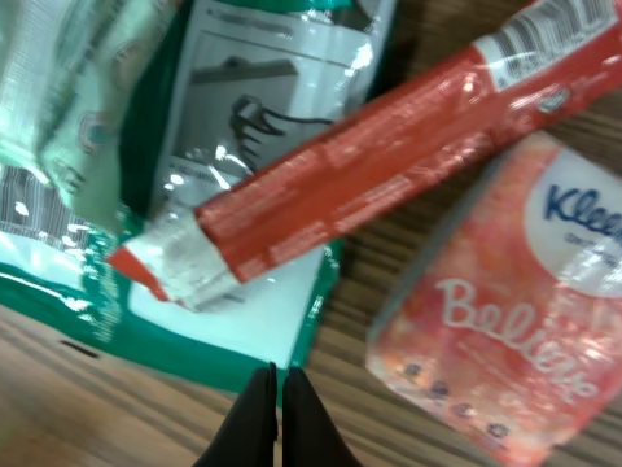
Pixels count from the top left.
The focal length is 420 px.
Looking at this photo, what's the depth of the spot at (583, 55), in cm? Number only.
10.3

Give me the depth of the spot at (423, 25). Answer in cm. Number only.
12.1

What's the range from the camera to the spot at (56, 215), in cm? Number only.
14.1

Tell me how far into the scene the spot at (447, 127) sits, measured from the camera. Answer in cm. Number only.
10.7

